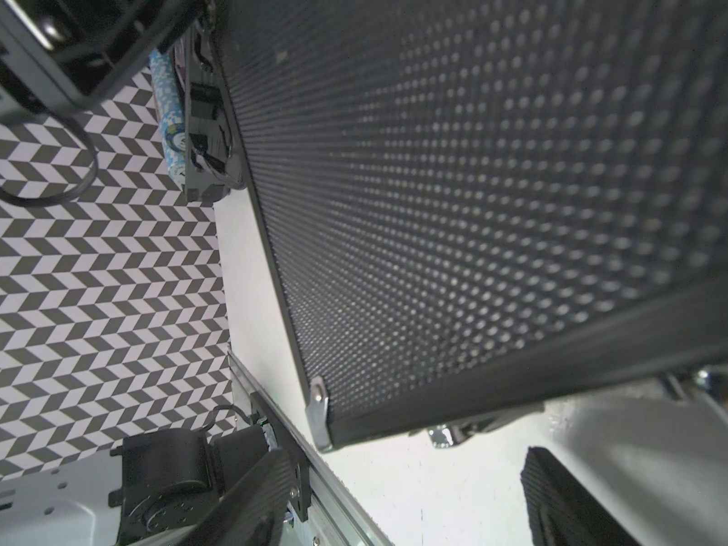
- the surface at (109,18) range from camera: 10.9 centimetres.
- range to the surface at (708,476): 6.9 centimetres.
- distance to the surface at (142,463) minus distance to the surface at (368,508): 8.9 centimetres.
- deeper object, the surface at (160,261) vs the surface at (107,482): The surface at (160,261).
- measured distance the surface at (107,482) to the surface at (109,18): 34.2 centimetres.
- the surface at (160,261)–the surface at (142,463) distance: 42.7 centimetres.
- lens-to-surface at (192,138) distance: 33.6 centimetres.
